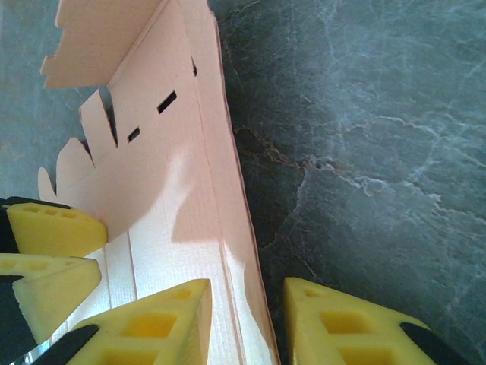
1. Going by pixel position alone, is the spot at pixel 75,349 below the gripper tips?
yep
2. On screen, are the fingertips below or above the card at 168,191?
below
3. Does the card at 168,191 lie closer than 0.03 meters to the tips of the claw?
nope
